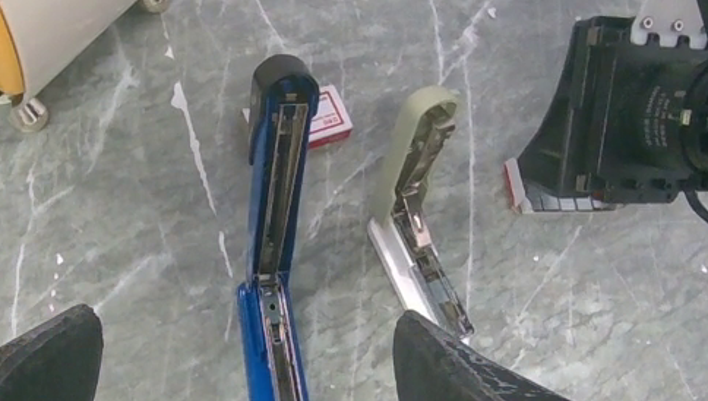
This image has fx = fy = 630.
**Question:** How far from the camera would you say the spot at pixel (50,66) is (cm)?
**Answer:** 31.2 cm.

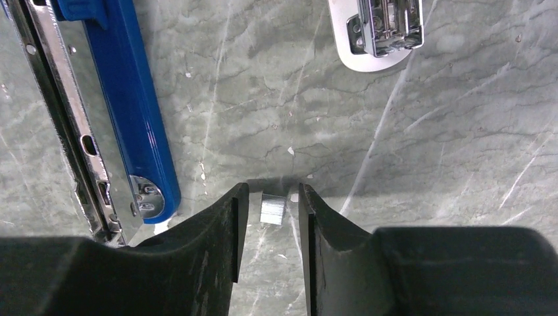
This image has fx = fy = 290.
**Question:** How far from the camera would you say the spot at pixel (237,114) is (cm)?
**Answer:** 13.4 cm.

